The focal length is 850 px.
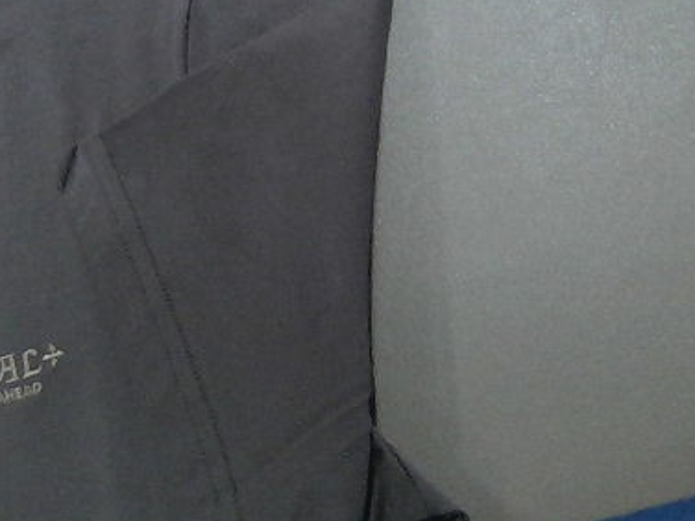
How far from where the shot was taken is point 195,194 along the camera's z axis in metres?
0.29

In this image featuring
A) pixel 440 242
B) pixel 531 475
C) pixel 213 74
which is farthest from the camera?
pixel 213 74

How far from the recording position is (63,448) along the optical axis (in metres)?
0.28

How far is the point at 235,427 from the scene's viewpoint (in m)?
0.27

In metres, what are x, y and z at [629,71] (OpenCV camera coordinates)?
(0.089, -0.060, 0.273)

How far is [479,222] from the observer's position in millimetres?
272

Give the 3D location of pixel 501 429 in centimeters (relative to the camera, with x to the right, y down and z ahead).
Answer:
(4.5, 4.9, 25.6)

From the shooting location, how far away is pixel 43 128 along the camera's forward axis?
31.6 cm

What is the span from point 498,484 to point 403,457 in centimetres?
2.8

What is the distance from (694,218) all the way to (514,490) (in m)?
0.10

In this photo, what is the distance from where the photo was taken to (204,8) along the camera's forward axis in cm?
31.1

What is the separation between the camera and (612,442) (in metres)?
0.25

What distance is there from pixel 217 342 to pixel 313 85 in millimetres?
93

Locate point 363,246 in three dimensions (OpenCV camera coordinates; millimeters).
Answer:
(5, -5, 275)

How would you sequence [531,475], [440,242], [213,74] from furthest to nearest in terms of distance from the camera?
1. [213,74]
2. [440,242]
3. [531,475]

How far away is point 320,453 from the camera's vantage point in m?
0.26

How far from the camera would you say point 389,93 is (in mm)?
290

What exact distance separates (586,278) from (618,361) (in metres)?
0.03

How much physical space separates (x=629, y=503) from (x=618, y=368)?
0.04 m

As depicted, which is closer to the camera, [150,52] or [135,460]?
[135,460]

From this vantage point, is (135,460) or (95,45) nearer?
(135,460)

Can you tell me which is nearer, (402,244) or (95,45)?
(402,244)

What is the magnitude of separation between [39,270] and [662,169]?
0.694ft
